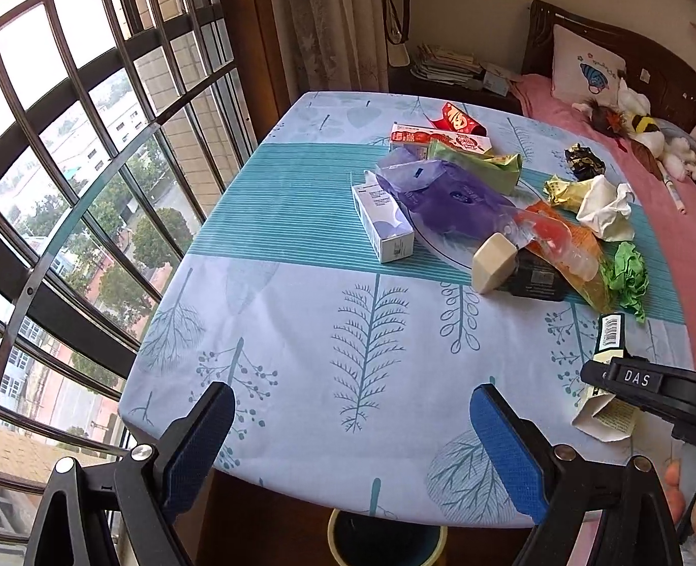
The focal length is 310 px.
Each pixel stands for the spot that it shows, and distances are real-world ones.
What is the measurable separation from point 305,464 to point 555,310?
267mm

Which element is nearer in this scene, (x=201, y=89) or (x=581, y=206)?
(x=581, y=206)

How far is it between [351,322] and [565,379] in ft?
0.670

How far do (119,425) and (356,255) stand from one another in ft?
2.053

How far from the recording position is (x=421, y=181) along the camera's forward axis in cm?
26.0

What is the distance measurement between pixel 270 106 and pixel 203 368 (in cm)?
80.4

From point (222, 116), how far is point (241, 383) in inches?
28.88

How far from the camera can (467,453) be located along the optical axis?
0.199m

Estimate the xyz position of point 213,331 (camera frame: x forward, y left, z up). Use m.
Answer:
(0.276, 0.128, -0.045)

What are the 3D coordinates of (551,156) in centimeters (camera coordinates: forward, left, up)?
(40.6, -33.5, 21.7)

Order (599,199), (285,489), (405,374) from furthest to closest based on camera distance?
1. (599,199)
2. (405,374)
3. (285,489)

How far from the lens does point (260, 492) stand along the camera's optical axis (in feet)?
2.344

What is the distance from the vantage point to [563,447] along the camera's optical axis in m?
0.068

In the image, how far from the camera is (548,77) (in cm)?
94.6

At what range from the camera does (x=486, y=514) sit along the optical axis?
6.64 inches

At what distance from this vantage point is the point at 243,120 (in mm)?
788

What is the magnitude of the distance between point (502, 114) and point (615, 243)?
34.2 centimetres

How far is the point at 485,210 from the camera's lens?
0.287 meters

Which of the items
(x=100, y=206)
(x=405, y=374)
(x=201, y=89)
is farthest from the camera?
(x=201, y=89)

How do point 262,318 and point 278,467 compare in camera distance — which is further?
point 262,318

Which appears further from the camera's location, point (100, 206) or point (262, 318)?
point (100, 206)

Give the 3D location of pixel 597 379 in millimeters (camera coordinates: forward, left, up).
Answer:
(165, -181, -66)

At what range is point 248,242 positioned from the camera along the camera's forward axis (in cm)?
33.5
